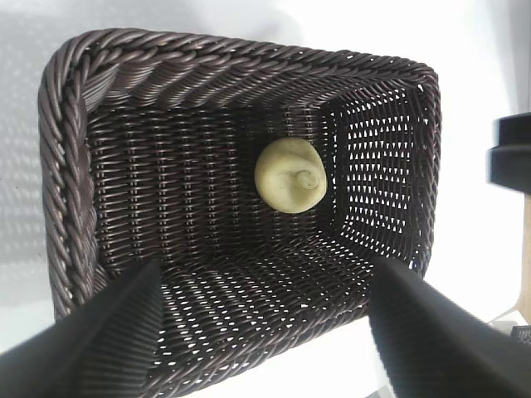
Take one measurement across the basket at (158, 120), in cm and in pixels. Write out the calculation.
Real size ~ 18.1 cm
Edges: (239, 39), (239, 372)
Apparent size = 372 - 39 = 333 px
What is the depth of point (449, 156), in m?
0.528
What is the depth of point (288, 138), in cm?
35.0
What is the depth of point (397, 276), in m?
0.108
